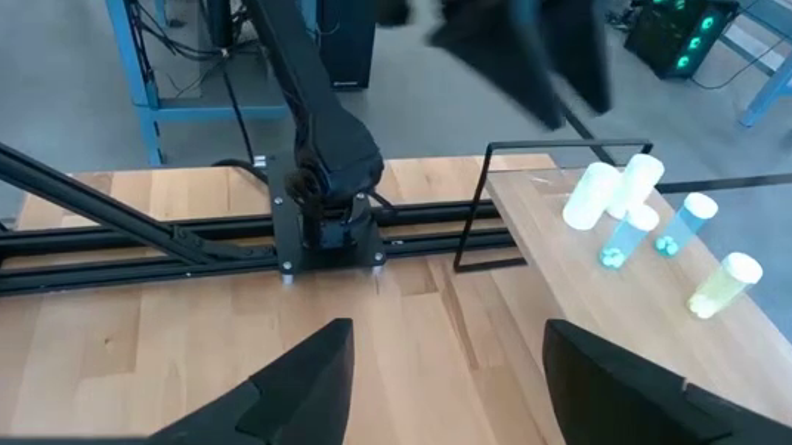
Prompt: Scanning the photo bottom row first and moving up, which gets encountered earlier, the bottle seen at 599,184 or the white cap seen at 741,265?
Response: the white cap

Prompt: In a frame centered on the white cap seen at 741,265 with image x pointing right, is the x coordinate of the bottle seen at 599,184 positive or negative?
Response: negative

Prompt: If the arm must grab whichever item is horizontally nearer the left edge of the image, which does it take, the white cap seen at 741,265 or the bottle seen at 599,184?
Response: the bottle

